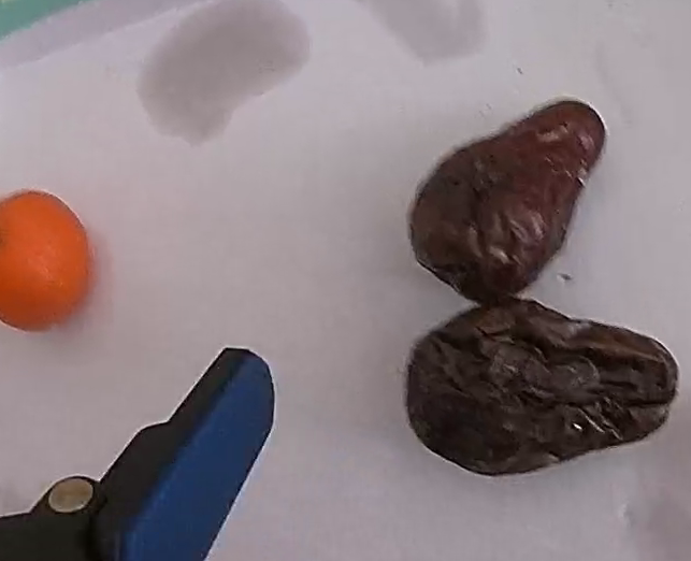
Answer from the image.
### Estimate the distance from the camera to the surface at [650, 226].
about 15.1 centimetres

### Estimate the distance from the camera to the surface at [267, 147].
about 18.7 centimetres

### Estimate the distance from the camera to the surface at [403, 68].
about 18.0 centimetres

